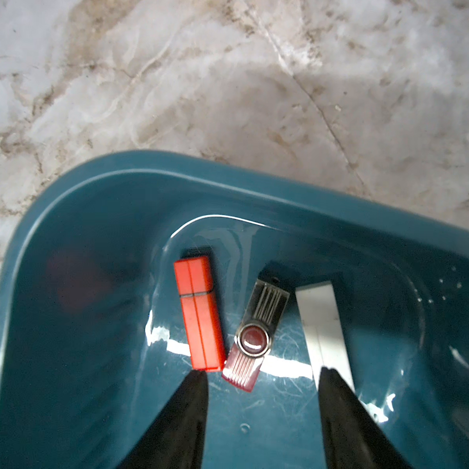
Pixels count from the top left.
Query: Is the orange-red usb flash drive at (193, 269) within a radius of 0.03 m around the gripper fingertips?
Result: no
